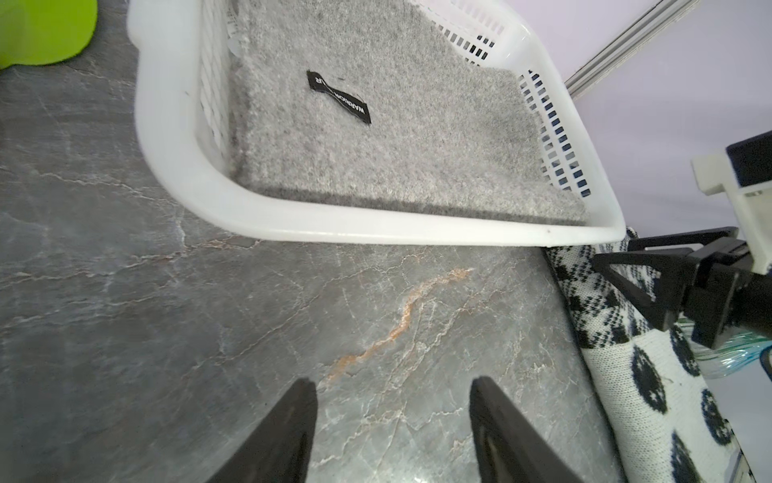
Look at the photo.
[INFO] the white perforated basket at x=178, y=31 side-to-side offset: Left 0.071m.
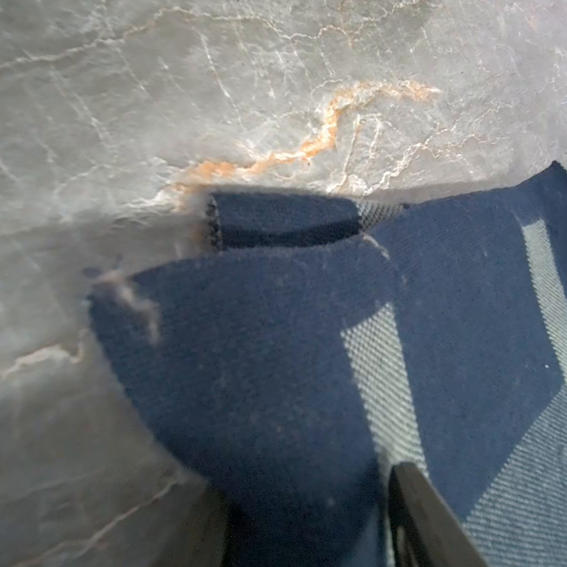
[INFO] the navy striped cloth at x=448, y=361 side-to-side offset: Right 0.055m.
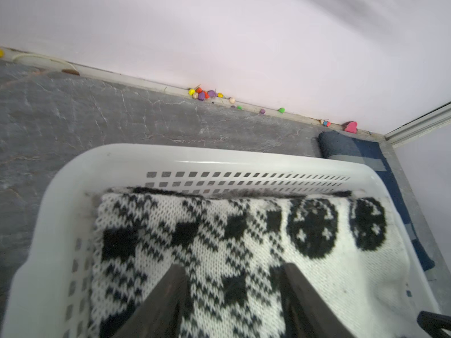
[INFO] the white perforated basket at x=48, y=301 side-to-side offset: Left 0.082m.
